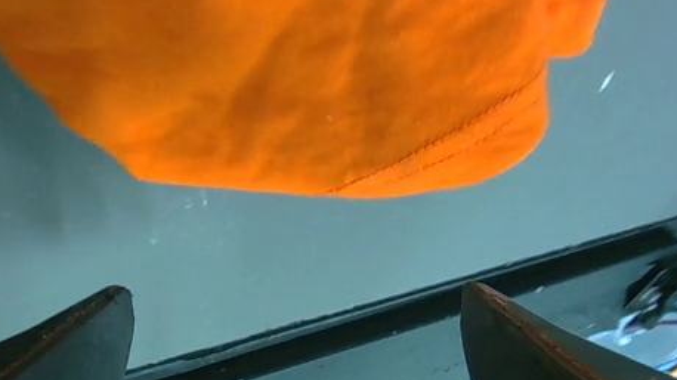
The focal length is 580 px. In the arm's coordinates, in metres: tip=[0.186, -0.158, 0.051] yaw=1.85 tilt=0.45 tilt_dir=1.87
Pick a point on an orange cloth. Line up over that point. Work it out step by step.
Orange cloth: pixel (303, 30)
Spot straight below the gripper: (233, 189)
Offset right in the picture ~ 0.019 m
Offset up in the picture ~ 0.053 m
Picture right, in the arm's axes = (cos(yaw), sin(yaw)) = (cos(1.85), sin(1.85)) = (-0.276, 0.961)
Picture up, in the arm's axes = (-sin(yaw), cos(yaw)) = (-0.961, -0.276)
Move = offset right * picture right + offset up * picture up = 0.019 * (-0.276, 0.961) + 0.053 * (-0.961, -0.276) = (-0.056, 0.004) m
Goal = tip + move = (0.186, -0.158) + (-0.056, 0.004) = (0.130, -0.154) m
Distance to move = sqrt((-0.056)**2 + 0.004**2) = 0.056 m
Lined up before moving (within 0.02 m)? 0.056 >= 0.02, so no
